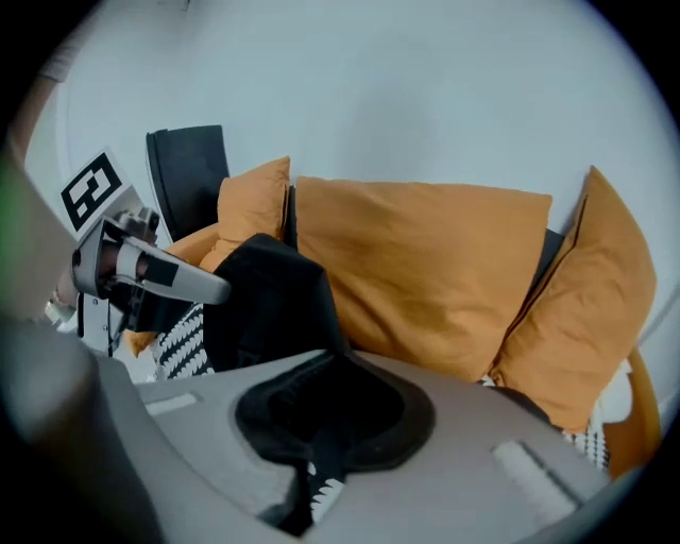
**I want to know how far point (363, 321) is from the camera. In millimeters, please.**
Approximately 284 mm.

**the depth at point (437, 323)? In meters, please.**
It's roughly 0.224 m from the lens.

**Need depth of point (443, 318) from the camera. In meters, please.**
Looks like 0.220 m.

